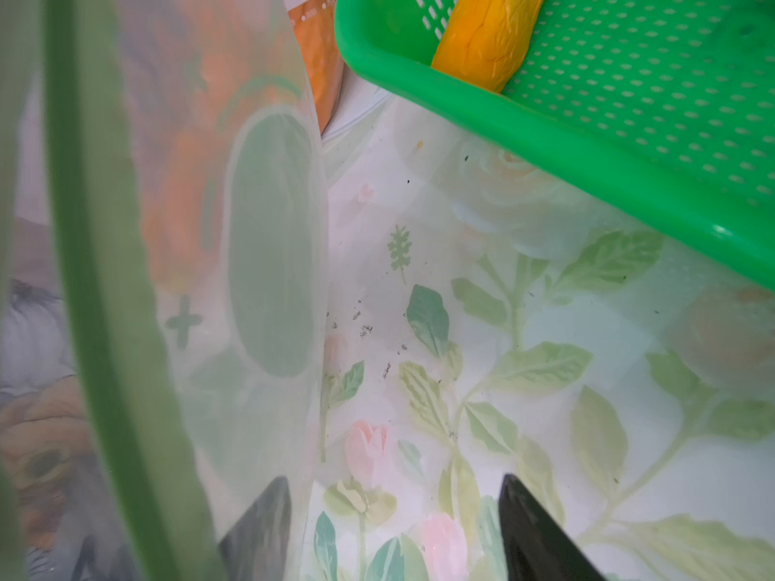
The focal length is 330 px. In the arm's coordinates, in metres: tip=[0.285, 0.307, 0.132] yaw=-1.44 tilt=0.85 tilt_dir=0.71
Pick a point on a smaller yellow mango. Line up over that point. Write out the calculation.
Smaller yellow mango: at (481, 51)
Going straight down, the gripper lands at: (501, 435)
Gap right in the picture ≈ 0.012 m, ignoring height (the point only appears left of the landing spot because of the viewpoint)
Gap up in the picture ≈ 0.212 m
Picture right, in the arm's axes = (cos(yaw), sin(yaw)) = (cos(-1.44), sin(-1.44)) = (0.130, -0.991)
Picture up, in the arm's axes = (-sin(yaw), cos(yaw)) = (0.991, 0.130)
Move = gap right * picture right + gap up * picture up = 0.012 * (0.130, -0.991) + 0.212 * (0.991, 0.130) = (0.212, 0.016) m
Target = tip + move = (0.285, 0.307) + (0.212, 0.016) = (0.497, 0.323) m
Distance to move = sqrt(0.212^2 + 0.016^2) = 0.213 m
Lined up before moving (within 0.02 m)? 0.213 >= 0.02, so no
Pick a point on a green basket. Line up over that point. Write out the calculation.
Green basket: at (694, 110)
Going straight down, the gripper lands at: (501, 435)
Gap right in the picture ≈ 0.110 m
Gap up in the picture ≈ 0.158 m
Picture right, in the arm's axes = (cos(yaw), sin(yaw)) = (cos(-1.44), sin(-1.44)) = (0.130, -0.991)
Picture up, in the arm's axes = (-sin(yaw), cos(yaw)) = (0.991, 0.130)
Move = gap right * picture right + gap up * picture up = 0.110 * (0.130, -0.991) + 0.158 * (0.991, 0.130) = (0.171, -0.088) m
Target = tip + move = (0.285, 0.307) + (0.171, -0.088) = (0.456, 0.219) m
Distance to move = sqrt(0.171^2 + (-0.088)^2) = 0.192 m
Lined up before moving (within 0.02 m)? 0.192 >= 0.02, so no
